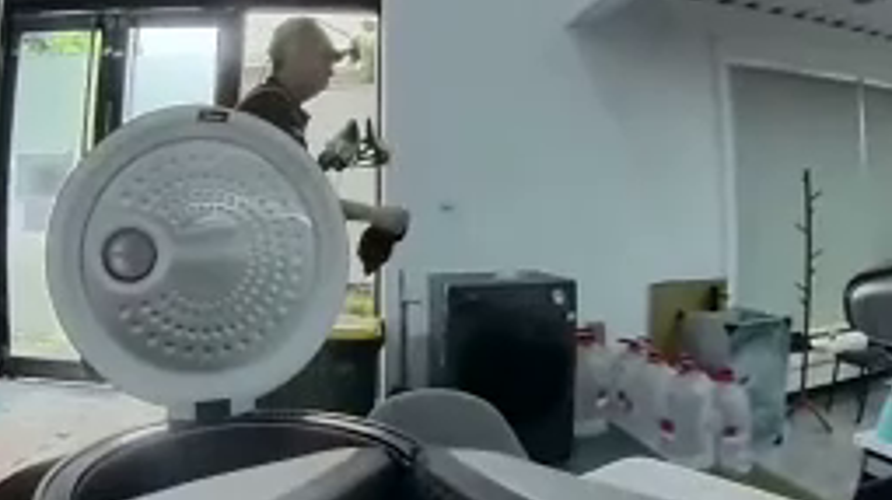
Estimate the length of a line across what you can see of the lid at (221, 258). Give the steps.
Real span ≈ 28.7 cm
Edges: (47, 258), (348, 258)
Apparent span = 348 - 47 = 301 px
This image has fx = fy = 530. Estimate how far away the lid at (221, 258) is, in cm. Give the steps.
Depth = focal length * real span / apparent span = 530 * 28.7 / 301 = 50.5 cm
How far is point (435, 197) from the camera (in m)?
3.425
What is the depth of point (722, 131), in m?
3.679
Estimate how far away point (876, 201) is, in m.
3.888
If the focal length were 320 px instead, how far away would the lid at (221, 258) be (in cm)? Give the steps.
Depth = focal length * real span / apparent span = 320 * 28.7 / 301 = 30.5 cm
